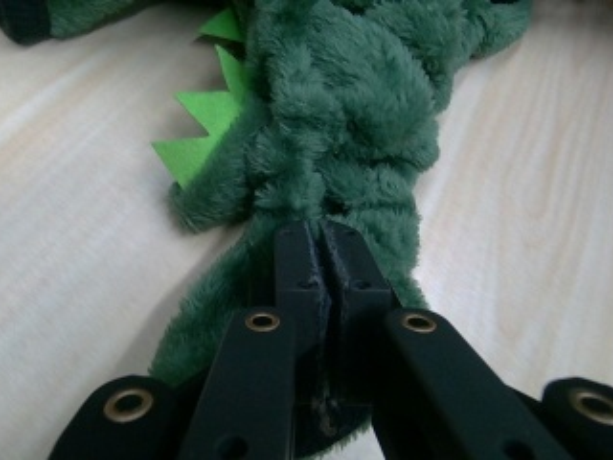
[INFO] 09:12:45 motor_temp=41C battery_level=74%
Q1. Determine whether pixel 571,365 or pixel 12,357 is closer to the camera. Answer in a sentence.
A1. Of pixel 571,365 and pixel 12,357, the one in front from the camera's view is pixel 12,357.

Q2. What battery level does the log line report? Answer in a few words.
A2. 74%

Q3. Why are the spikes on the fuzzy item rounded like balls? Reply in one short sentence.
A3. The spikes aren't rounded like balls; they are pointed triangles.

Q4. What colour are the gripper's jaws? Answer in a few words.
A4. Black

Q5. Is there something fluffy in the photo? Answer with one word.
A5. Yes

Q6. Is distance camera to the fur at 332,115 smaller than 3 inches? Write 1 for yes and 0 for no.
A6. 0

